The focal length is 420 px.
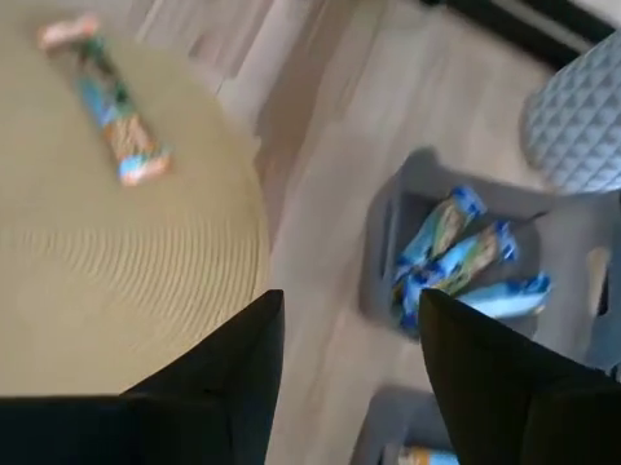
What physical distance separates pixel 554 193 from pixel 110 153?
41.5 cm

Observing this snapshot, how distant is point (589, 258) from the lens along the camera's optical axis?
0.42m

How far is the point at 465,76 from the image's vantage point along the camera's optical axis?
425 mm

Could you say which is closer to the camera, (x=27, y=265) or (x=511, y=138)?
(x=27, y=265)

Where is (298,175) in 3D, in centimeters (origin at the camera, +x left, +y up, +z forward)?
(1.1, 4.9, 36.2)

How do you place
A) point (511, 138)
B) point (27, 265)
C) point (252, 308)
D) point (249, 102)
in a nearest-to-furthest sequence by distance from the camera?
1. point (252, 308)
2. point (27, 265)
3. point (249, 102)
4. point (511, 138)

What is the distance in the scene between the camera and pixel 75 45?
328 millimetres

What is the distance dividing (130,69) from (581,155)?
1.291 feet

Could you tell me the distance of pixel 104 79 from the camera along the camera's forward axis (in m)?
0.32

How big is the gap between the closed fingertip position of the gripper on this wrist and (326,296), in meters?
0.24

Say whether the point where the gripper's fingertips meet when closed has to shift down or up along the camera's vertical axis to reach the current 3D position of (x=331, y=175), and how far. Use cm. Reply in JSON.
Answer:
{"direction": "up", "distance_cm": 6.9}

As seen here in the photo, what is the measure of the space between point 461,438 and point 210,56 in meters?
0.36

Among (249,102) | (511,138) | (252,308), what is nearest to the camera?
(252,308)

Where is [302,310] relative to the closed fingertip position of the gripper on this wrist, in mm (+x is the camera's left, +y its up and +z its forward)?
(17, -45, 233)

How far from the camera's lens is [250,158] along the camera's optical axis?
0.35 metres

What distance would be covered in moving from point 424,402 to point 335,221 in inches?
6.73

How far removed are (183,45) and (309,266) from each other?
0.711ft

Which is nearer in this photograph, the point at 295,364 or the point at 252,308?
the point at 252,308

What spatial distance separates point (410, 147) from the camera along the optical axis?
395 millimetres

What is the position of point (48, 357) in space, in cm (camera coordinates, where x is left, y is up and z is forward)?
(18.3, -8.7, 29.0)

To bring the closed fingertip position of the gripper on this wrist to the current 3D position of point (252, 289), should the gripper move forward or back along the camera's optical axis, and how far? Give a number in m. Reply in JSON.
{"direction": "forward", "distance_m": 0.225}

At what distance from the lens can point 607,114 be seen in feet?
1.10

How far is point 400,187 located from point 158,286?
0.733 ft

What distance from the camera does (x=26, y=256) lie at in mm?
297

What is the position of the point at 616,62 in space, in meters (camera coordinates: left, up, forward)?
(-0.241, 0.134, 0.330)

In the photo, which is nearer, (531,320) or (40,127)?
(40,127)

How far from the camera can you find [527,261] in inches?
15.79
